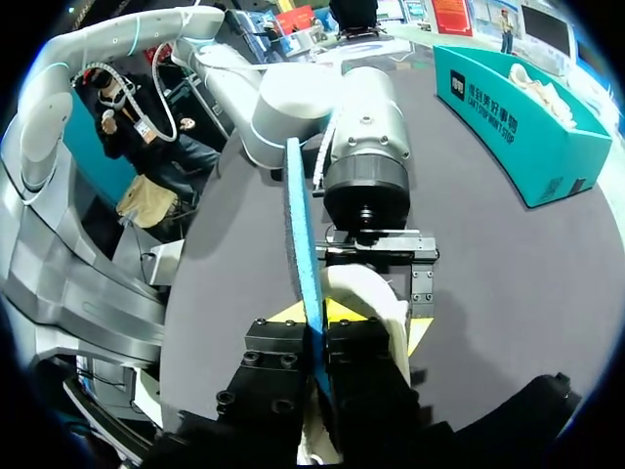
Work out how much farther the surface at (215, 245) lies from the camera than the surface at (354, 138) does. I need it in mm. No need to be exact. About 133 millimeters
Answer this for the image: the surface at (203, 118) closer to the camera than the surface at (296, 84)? No
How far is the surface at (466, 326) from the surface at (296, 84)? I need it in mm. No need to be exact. About 339 millimeters
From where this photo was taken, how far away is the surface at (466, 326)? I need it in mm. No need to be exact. About 152 millimeters
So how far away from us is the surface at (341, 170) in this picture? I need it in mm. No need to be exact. About 142 millimeters
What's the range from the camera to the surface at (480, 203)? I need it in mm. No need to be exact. About 215 millimeters
